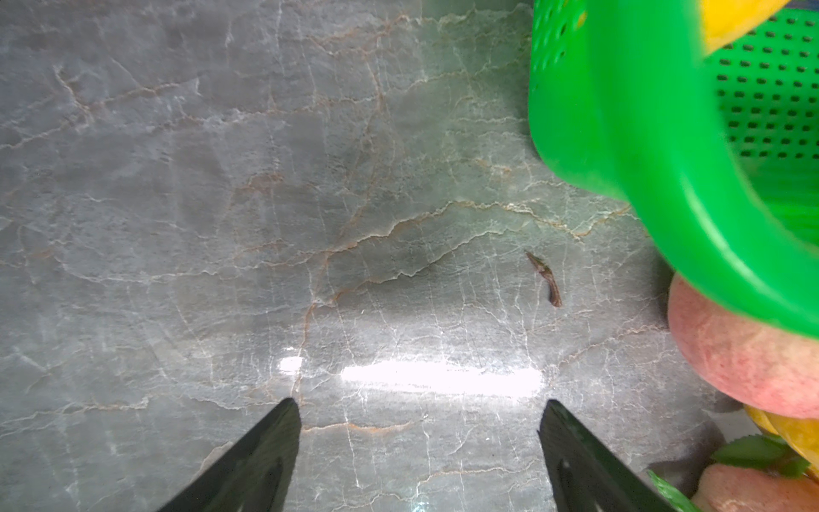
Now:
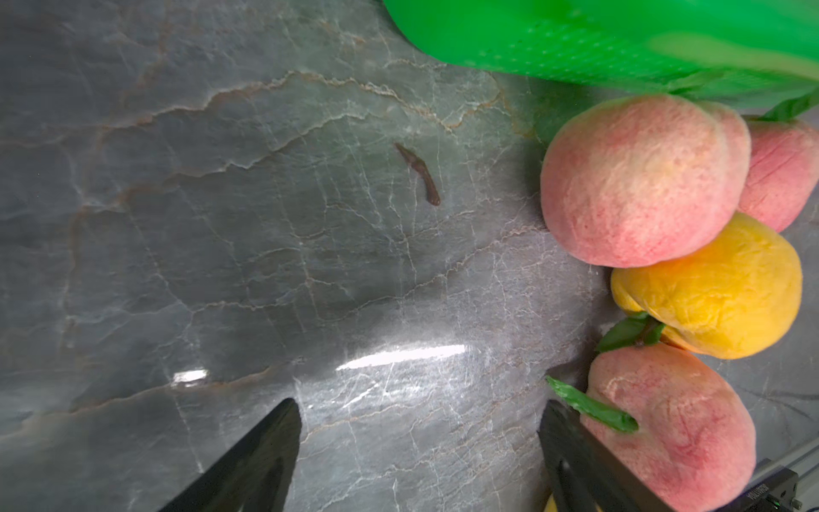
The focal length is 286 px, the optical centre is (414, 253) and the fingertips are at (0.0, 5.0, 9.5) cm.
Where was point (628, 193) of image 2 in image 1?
[781, 355]
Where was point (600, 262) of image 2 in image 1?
[734, 397]
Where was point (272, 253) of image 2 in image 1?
[421, 339]
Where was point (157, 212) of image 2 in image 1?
[352, 307]
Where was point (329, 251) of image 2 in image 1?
[462, 339]
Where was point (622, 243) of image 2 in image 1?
[765, 396]
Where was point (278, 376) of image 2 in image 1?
[413, 430]
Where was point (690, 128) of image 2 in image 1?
out of view
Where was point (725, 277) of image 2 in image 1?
out of view
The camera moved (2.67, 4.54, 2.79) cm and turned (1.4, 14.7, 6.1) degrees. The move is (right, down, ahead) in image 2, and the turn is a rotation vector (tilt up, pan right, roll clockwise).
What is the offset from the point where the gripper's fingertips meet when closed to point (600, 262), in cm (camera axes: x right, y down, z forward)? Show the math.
Same point in image 1: (734, 397)
Lens distortion: small, but non-square pixels can throw off triangulation
Depth by eye ≈ 13.0 cm
Right of the camera = (x - centre x) * depth / focal length = (600 - 414) * 13.0 / 286 = 8.5 cm
Down from the camera = (y - centre y) * depth / focal length = (262 - 253) * 13.0 / 286 = 0.4 cm
From the fingertips = (right, down, depth) - fingertips = (8.5, 0.4, 13.0) - (0.0, 5.0, 9.5) = (8.5, -4.6, 3.5) cm
Is that point where the fingertips would close? no
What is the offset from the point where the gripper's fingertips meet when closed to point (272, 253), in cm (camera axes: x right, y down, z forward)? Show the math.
Same point in image 1: (421, 339)
Lens distortion: small, but non-square pixels can throw off triangulation
Depth by eye ≈ 11.2 cm
Right of the camera = (x - centre x) * depth / focal length = (272 - 414) * 11.2 / 286 = -5.6 cm
Down from the camera = (y - centre y) * depth / focal length = (253 - 253) * 11.2 / 286 = 0.0 cm
From the fingertips = (right, down, depth) - fingertips = (-5.6, 0.0, 11.2) - (0.0, 5.0, 9.5) = (-5.6, -5.0, 1.7) cm
Is that point where the fingertips would close? no
